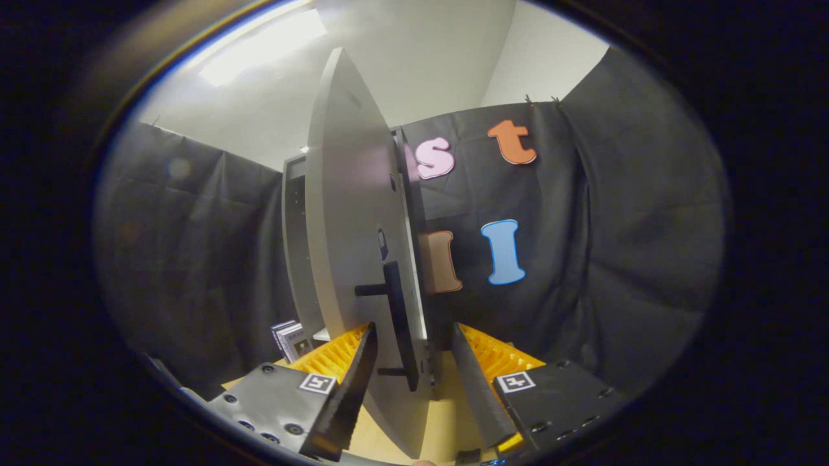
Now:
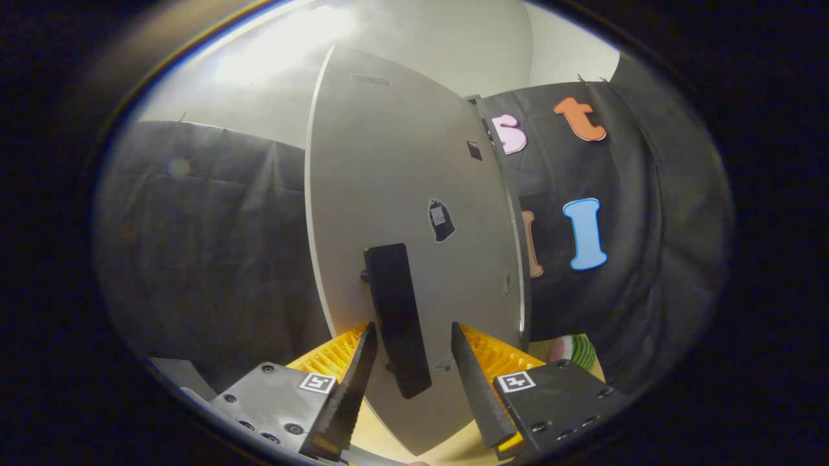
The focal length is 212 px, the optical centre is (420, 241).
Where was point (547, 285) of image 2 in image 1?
[465, 298]
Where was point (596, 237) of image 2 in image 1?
[514, 255]
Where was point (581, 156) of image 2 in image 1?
[505, 180]
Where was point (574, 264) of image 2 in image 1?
[492, 279]
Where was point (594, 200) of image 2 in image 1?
[513, 222]
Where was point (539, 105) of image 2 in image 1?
[474, 128]
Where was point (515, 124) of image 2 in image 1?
[447, 147]
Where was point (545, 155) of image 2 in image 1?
[470, 178]
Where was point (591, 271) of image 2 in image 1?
[509, 286]
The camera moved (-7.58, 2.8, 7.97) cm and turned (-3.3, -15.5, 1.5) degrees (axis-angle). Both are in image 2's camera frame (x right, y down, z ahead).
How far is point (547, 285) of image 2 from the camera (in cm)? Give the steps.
In image 1: (465, 298)
Lens distortion: too large to triangulate
Estimated depth ~ 72.4 cm
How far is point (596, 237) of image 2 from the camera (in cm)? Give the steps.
In image 1: (514, 255)
Lens distortion: too large to triangulate
Estimated depth ~ 57.7 cm
